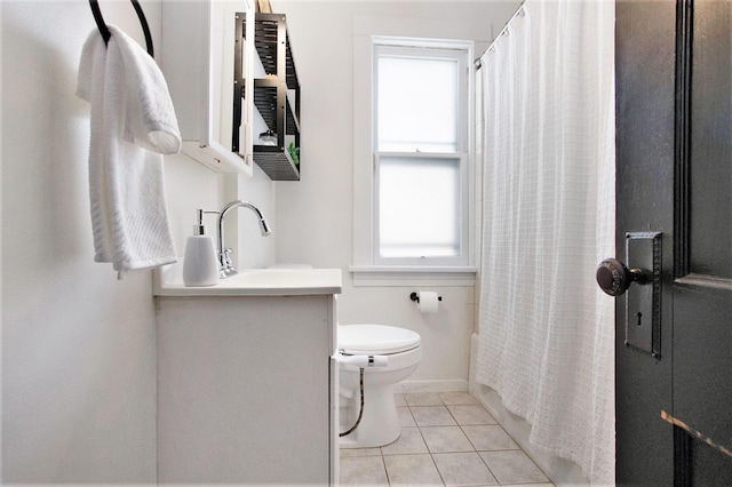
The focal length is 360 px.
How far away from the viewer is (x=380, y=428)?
1562 millimetres

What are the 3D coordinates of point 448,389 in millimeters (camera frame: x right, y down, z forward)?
(487, 856, 2096)

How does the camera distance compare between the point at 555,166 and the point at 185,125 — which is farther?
the point at 555,166

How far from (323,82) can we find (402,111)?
0.50 m

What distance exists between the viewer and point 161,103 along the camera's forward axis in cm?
58

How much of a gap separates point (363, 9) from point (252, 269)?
160 centimetres

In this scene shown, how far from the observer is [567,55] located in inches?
45.7

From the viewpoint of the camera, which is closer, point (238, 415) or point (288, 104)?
point (238, 415)

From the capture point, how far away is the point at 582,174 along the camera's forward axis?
1.13 m

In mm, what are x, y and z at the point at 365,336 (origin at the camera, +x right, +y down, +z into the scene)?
(-3, 413, 1584)

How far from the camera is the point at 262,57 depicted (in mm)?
1491

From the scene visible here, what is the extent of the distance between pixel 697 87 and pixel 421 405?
1859mm

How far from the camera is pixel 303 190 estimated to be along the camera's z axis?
6.75 feet

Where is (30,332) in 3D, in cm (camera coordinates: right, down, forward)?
(-48, 13, 51)

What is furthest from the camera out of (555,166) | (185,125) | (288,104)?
(288,104)

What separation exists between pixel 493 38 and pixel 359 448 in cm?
231

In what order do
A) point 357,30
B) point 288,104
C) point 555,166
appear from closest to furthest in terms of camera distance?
point 555,166
point 288,104
point 357,30

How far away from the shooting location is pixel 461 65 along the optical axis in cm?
218

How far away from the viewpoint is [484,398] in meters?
1.91

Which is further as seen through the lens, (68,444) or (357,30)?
(357,30)

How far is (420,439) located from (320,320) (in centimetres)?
106

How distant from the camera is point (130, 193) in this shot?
0.59 metres

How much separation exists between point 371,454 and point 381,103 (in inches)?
73.1
